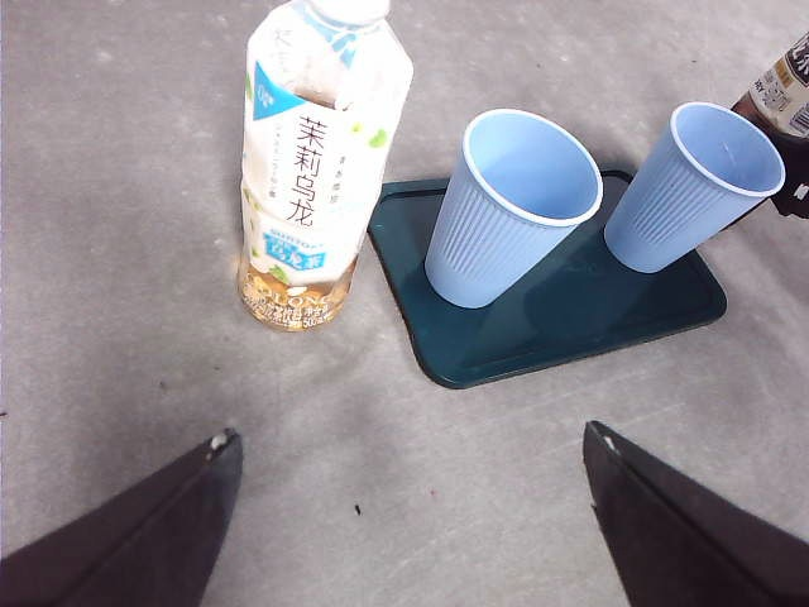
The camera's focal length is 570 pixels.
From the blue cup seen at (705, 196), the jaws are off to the left as seen in the photo.
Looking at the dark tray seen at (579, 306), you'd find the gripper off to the left in this shot.
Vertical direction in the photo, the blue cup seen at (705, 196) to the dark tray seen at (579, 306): down.
